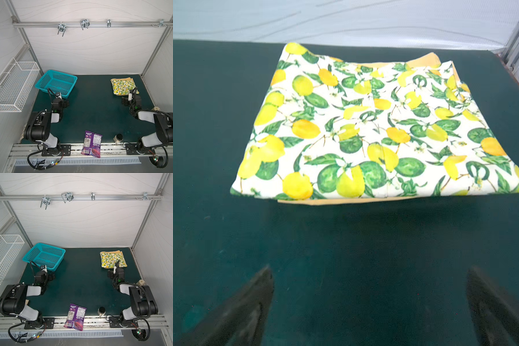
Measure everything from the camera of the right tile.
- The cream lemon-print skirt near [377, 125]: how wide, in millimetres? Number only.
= 226
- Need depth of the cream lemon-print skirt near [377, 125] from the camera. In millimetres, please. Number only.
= 196
